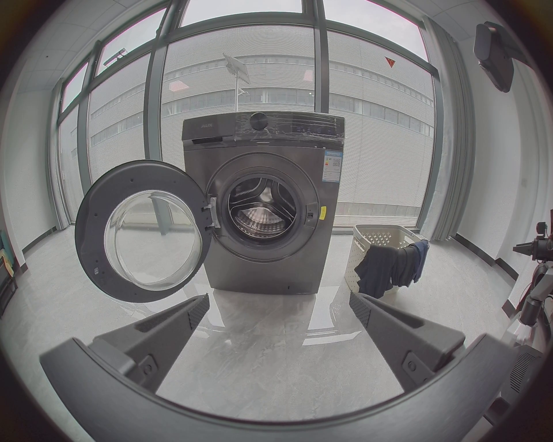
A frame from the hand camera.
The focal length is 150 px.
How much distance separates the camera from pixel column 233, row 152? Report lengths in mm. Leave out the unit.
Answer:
479
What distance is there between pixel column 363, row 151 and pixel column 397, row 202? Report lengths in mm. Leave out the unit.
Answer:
736
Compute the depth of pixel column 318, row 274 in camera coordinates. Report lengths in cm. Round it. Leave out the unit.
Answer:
69
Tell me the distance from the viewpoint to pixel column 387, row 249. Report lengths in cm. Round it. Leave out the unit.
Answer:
55
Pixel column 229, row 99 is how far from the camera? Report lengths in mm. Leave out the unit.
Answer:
992
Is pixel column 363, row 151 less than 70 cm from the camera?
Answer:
no
